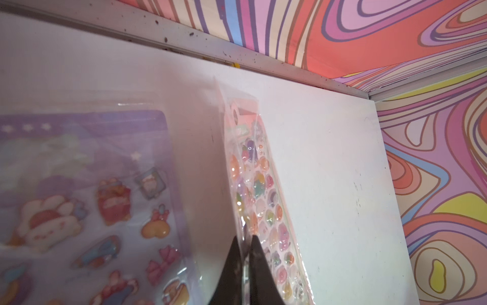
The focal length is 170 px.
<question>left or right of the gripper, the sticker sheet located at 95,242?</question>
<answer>left</answer>
